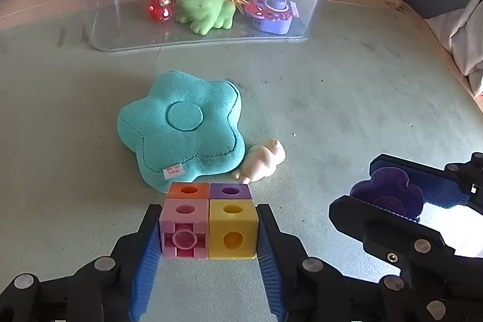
Query: Hey, how wide's the teal plush flower, in inches? Number only.
Result: 3
Query: Which of the small red toy or the teal plush flower is the shorter distance from the camera?
Result: teal plush flower
Query: How far is the frog from where the picture was taken, in inches? Number only.
Result: 8
